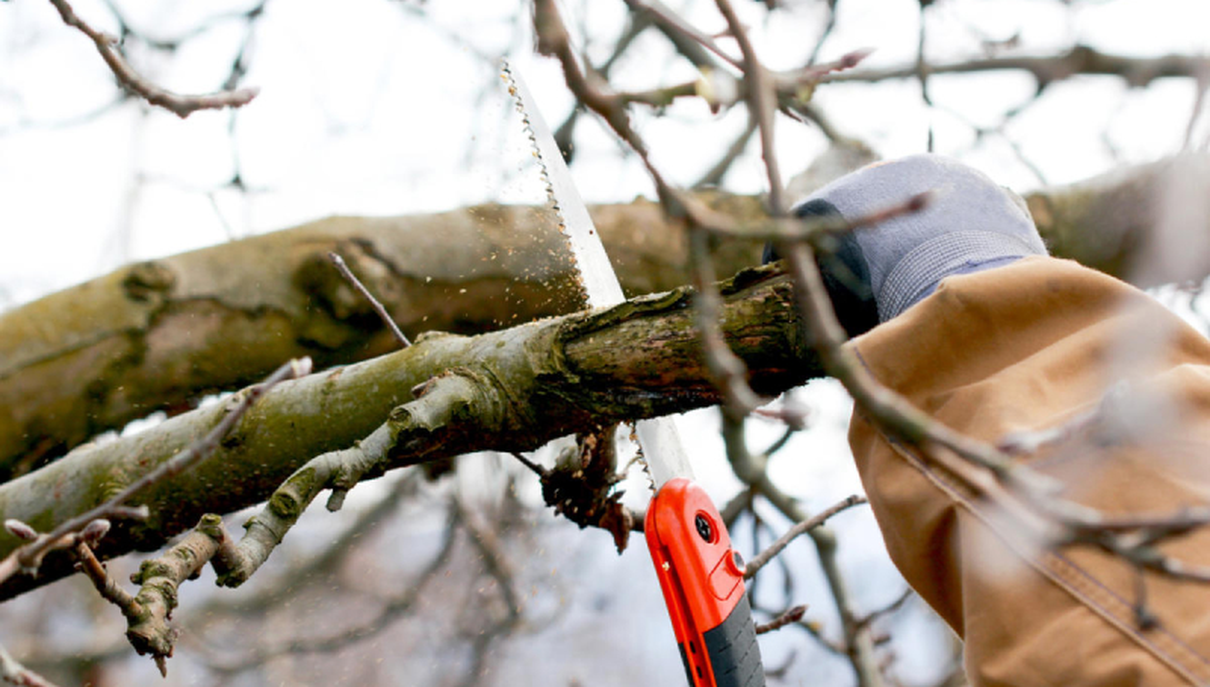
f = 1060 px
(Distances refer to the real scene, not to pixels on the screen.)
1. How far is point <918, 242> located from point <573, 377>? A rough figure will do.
20 cm
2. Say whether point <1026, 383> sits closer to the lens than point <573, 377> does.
Yes
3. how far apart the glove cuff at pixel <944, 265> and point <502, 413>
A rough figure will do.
26 cm
